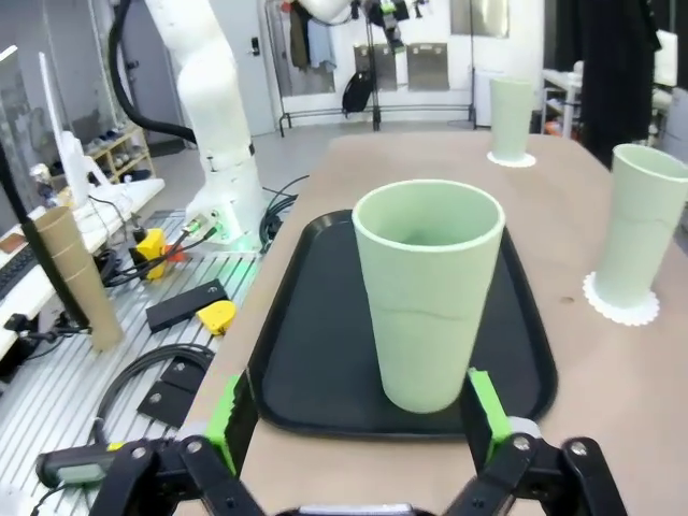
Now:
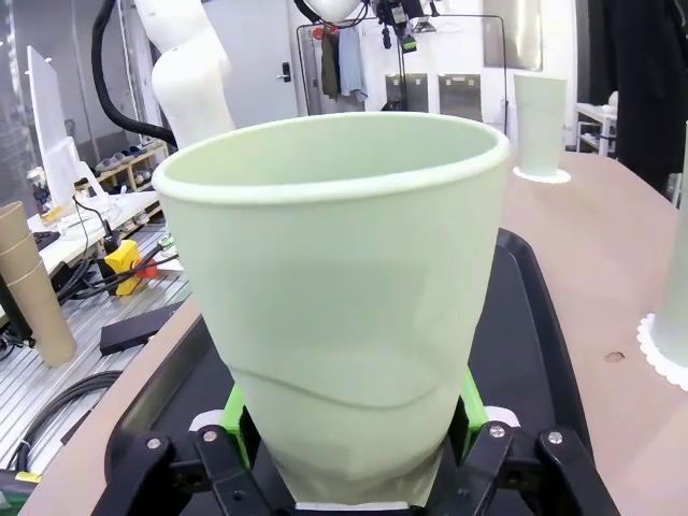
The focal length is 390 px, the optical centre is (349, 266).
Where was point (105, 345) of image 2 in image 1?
[154, 324]
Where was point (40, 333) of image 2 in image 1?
[95, 322]
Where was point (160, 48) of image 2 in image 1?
[176, 54]
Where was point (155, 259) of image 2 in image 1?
[182, 244]
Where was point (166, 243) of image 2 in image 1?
[191, 229]
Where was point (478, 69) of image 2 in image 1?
[445, 37]
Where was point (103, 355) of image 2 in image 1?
[152, 333]
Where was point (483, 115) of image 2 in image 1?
[450, 81]
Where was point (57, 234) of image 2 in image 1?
hidden
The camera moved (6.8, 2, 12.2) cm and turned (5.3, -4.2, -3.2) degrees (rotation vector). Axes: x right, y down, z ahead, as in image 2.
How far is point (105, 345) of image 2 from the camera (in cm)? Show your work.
In image 1: (154, 324)
Lens distortion: too large to triangulate
Depth by eye ≈ 48.8 cm
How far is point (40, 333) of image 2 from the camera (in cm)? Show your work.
In image 1: (95, 322)
Lens distortion: too large to triangulate
Depth by eye ≈ 43.4 cm
